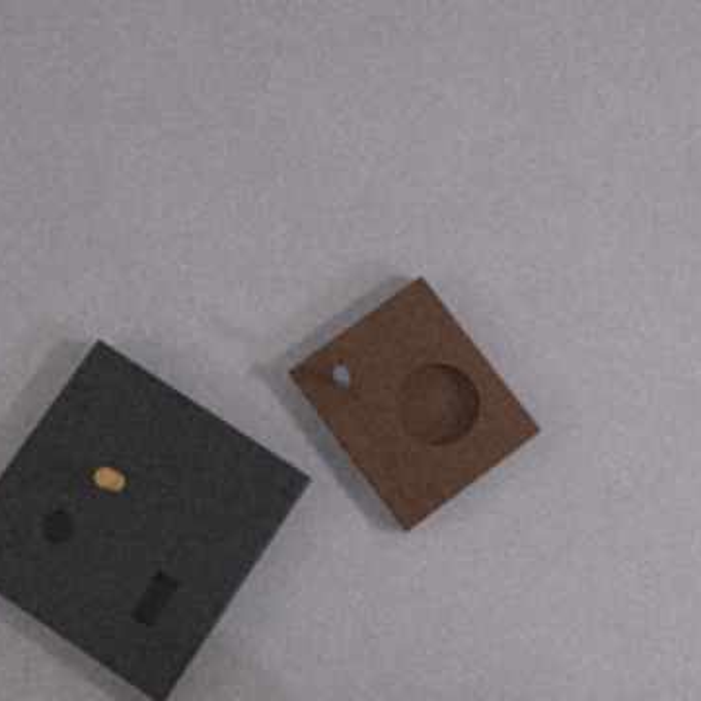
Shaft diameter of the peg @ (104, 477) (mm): 6mm
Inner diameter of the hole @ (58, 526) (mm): 11mm
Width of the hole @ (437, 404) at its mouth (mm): 28mm
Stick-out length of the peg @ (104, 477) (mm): 14mm
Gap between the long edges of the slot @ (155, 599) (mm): 8mm
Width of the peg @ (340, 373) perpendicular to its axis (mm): 5mm
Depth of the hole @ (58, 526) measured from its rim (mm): 4mm
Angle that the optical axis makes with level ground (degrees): 78 deg
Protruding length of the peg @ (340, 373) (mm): 13mm
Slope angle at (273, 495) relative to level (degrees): 0 deg
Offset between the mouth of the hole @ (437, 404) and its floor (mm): 5mm
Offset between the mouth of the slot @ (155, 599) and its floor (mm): 5mm
